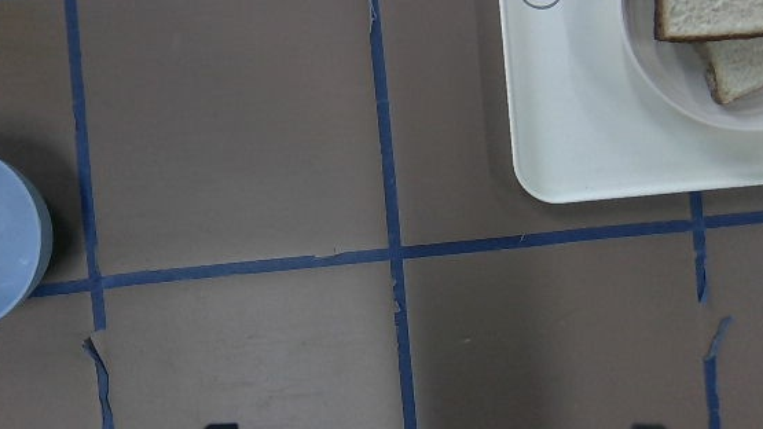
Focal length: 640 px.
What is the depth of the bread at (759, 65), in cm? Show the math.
Real span ≈ 3.8 cm
Edge pixels: (757, 38), (761, 88)
Span in the image = sqrt((761 - 757)^2 + (88 - 38)^2) = 50 px
Distance from the camera = focal length * real span / span in the image = 640 * 3.8 / 50 = 48.6 cm
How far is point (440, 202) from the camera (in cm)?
50.5
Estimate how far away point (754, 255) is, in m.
0.497
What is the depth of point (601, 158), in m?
0.501
